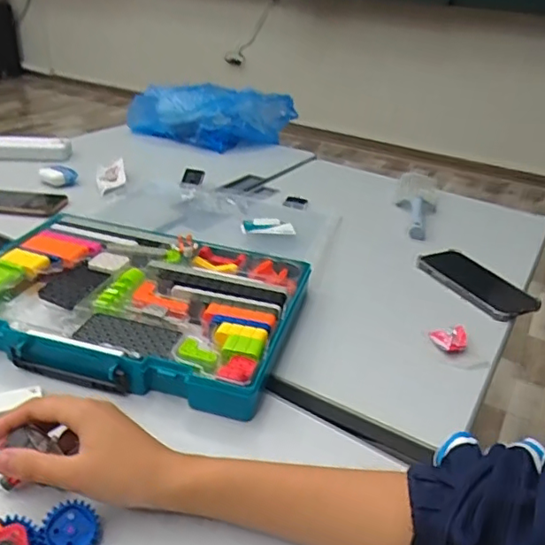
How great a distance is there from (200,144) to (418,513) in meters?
0.966

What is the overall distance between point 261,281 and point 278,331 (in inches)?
3.57

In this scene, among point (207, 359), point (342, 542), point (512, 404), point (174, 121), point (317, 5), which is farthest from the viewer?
point (317, 5)

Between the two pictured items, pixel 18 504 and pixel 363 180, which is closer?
pixel 18 504

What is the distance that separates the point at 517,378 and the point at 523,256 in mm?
681

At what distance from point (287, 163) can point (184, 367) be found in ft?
2.502

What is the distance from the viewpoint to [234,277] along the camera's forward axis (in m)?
0.659

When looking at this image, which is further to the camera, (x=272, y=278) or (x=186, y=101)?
(x=186, y=101)

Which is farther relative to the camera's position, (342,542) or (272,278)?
(272,278)

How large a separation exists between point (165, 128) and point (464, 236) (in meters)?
0.675

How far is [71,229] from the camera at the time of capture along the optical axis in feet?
2.336

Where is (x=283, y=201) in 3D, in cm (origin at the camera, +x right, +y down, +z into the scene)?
(1.9, -12.3, 96.3)

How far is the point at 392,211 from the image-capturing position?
97.7 cm

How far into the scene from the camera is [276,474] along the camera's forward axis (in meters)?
0.399

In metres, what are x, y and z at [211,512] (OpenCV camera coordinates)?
(-0.044, 0.171, 0.397)

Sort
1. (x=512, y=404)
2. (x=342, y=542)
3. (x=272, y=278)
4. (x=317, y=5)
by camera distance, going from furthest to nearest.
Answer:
(x=317, y=5)
(x=512, y=404)
(x=272, y=278)
(x=342, y=542)

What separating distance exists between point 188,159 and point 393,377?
58.6 cm

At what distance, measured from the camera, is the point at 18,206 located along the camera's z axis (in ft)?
2.824

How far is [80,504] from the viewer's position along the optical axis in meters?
0.394

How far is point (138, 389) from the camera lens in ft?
1.704

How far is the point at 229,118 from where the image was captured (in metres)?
1.182

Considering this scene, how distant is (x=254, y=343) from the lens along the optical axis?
54.2cm

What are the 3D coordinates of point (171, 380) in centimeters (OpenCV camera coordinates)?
(-9.2, 9.8, 50.6)
